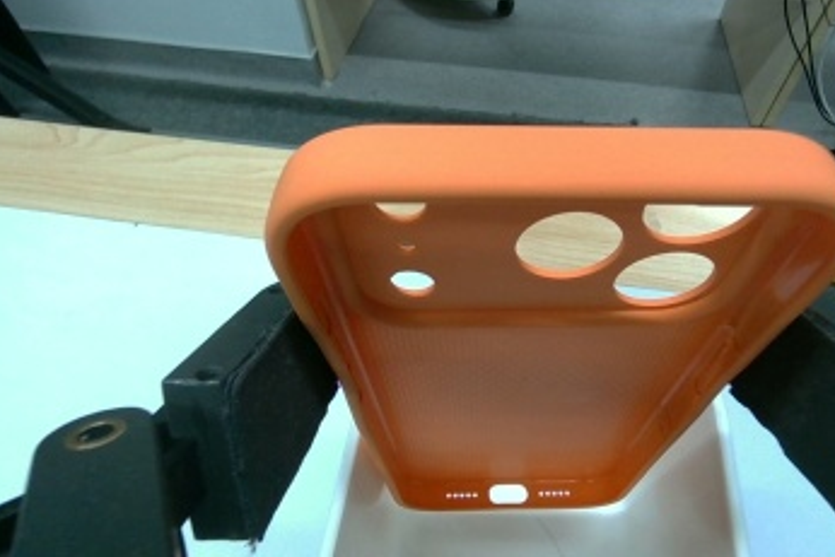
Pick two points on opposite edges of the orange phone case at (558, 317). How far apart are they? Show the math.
Physical span ≈ 6.8 cm
Opposite edges: (302, 317), (792, 317)
Span in pixels = 792 - 302 = 490 px
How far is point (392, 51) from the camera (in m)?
1.528
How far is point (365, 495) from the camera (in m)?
0.137
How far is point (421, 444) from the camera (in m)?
0.140
